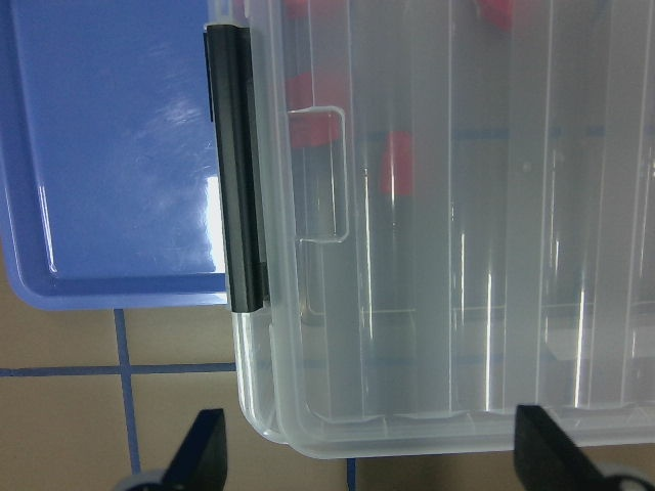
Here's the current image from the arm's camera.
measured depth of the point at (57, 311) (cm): 49.1
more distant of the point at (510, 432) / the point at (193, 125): point at (193, 125)
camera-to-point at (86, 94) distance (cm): 44.8
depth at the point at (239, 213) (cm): 29.6
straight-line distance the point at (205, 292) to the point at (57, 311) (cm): 16.2
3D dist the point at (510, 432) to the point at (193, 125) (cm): 37.5
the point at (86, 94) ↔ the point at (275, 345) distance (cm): 31.7
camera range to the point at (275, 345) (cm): 31.1
